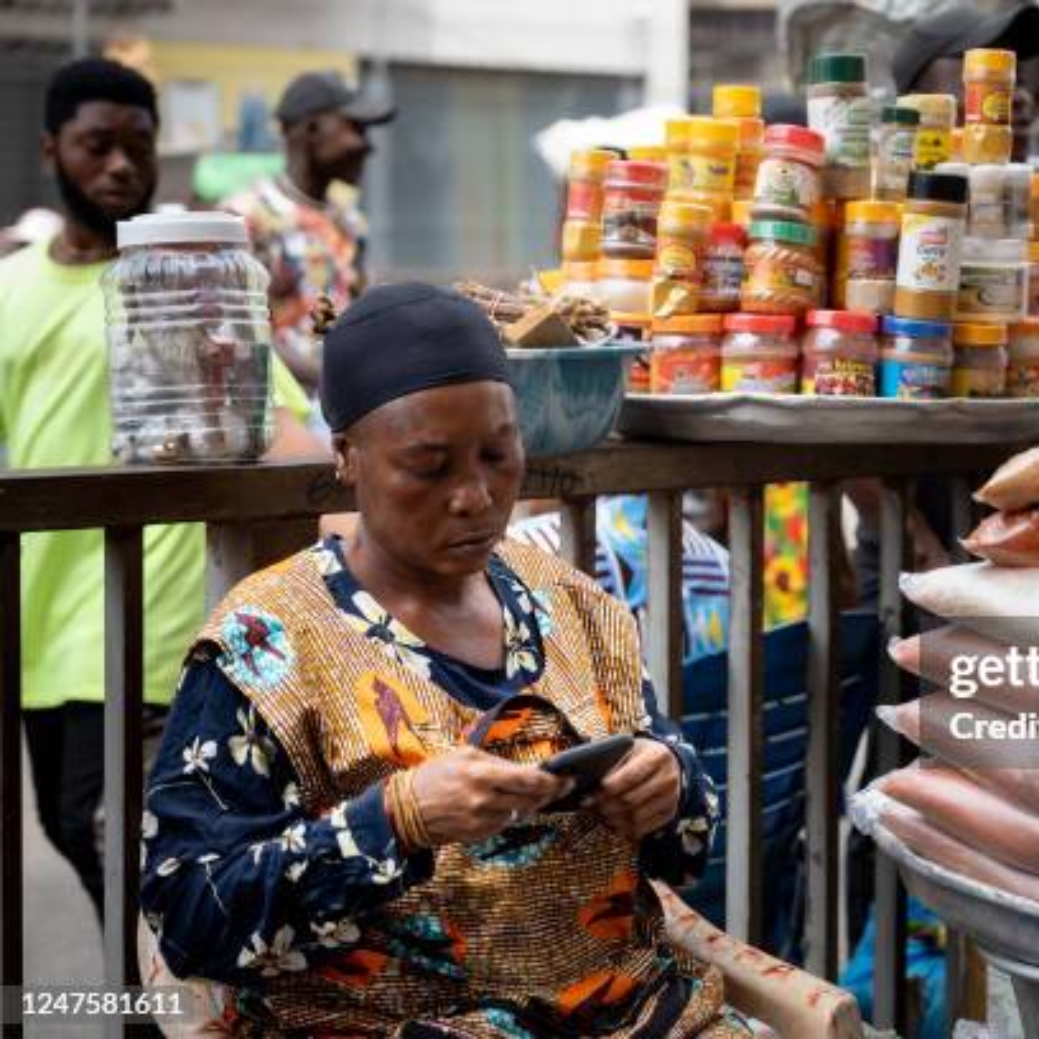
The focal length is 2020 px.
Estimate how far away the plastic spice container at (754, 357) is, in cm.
309.0
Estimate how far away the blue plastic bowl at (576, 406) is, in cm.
277.0
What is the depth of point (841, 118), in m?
3.215
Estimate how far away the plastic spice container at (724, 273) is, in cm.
315.2
